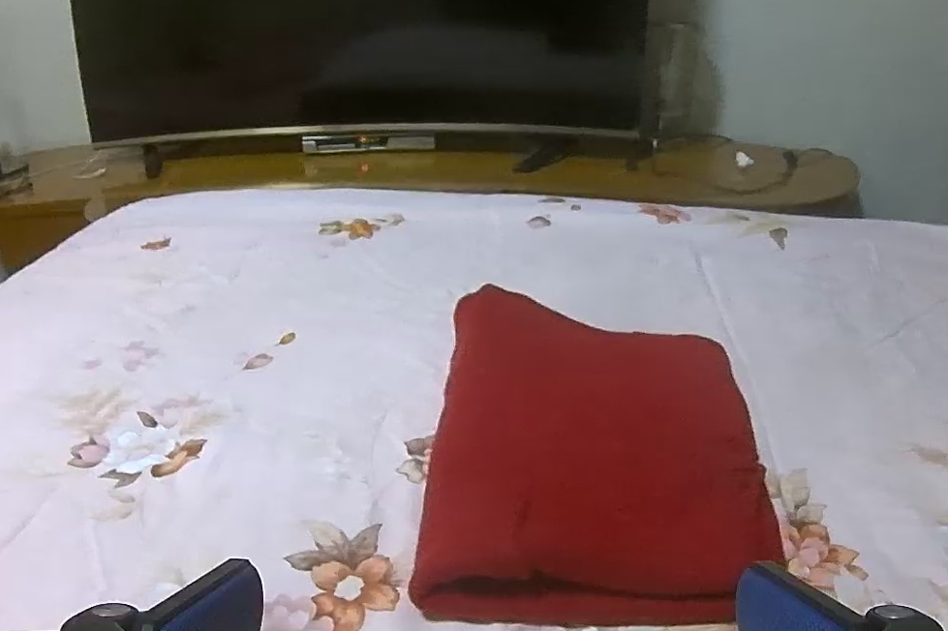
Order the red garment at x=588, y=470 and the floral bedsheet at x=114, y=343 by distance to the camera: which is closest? red garment
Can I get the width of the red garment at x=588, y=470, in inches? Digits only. 8.6
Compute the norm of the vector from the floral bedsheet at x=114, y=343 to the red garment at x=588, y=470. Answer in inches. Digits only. 18.6
